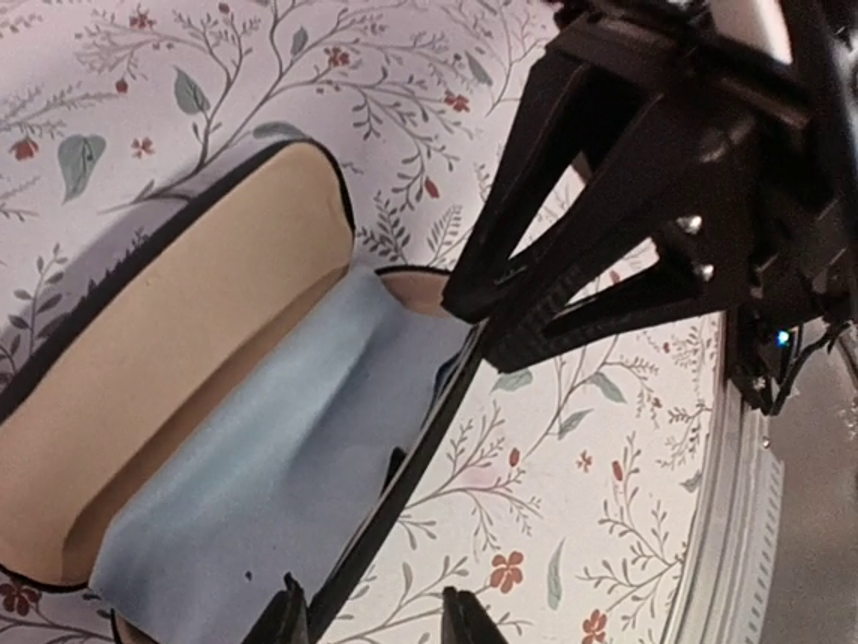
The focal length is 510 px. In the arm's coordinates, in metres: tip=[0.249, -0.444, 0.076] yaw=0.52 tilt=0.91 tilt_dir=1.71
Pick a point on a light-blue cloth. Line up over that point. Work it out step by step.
Light-blue cloth: at (263, 499)
Where the gripper would land: (345, 604)
Offset right in the image ~ -0.013 m
Offset up in the image ~ 0.026 m
Image right, in the arm's axes = (cos(yaw), sin(yaw)) = (cos(0.52), sin(0.52)) = (0.868, 0.497)
Image up, in the arm's axes = (-sin(yaw), cos(yaw)) = (-0.497, 0.868)
Move = offset right * image right + offset up * image up = -0.013 * (0.868, 0.497) + 0.026 * (-0.497, 0.868) = (-0.024, 0.016) m
New position = tip + move = (0.249, -0.444) + (-0.024, 0.016) = (0.225, -0.428) m
Length of the move = sqrt((-0.024)**2 + 0.016**2) = 0.029 m
Lined up to begin with (within 0.02 m)? 0.029 >= 0.02, so no
